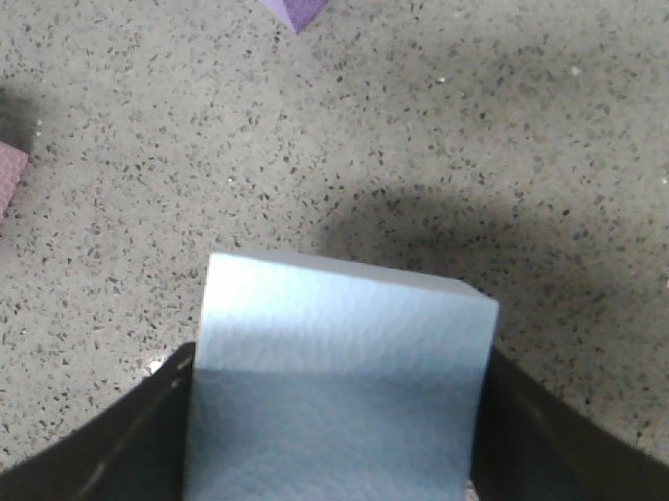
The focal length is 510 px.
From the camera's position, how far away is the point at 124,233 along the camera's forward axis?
203 millimetres

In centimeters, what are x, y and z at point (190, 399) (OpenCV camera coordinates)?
(-2.8, 3.2, 10.1)

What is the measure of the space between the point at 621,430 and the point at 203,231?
0.167 meters

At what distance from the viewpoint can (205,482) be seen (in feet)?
0.335

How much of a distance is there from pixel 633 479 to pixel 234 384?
69 mm

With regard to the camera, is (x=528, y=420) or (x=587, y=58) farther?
(x=587, y=58)

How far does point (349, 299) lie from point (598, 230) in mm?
124

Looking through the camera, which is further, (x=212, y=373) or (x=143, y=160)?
(x=143, y=160)

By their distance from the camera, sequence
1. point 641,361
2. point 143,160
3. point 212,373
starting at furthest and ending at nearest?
point 143,160, point 641,361, point 212,373

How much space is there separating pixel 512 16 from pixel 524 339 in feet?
0.389

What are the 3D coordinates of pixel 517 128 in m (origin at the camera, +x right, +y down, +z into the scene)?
(0.068, -0.040, 0.189)

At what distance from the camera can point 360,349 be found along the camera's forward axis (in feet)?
0.333

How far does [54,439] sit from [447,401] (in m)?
0.171

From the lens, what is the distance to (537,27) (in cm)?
19.1

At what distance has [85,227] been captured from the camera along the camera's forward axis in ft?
0.671

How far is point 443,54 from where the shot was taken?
19.4 centimetres

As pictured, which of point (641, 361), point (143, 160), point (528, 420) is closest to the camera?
point (528, 420)

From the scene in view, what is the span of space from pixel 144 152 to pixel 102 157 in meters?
0.017

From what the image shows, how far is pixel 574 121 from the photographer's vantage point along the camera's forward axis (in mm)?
187

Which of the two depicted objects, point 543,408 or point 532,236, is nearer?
point 543,408

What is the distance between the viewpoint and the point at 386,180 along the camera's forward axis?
0.634 ft

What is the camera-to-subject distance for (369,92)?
7.71 inches

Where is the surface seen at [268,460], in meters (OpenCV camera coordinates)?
(-0.013, 0.044, 0.103)
